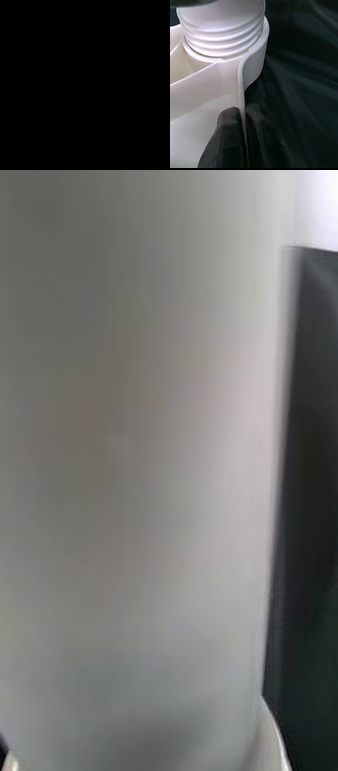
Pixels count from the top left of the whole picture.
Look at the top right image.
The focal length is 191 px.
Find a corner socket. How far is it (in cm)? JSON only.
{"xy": [226, 32], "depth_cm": 9.9}
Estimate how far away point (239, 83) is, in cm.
11.0
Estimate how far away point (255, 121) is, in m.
0.074
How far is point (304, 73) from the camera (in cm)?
14.8
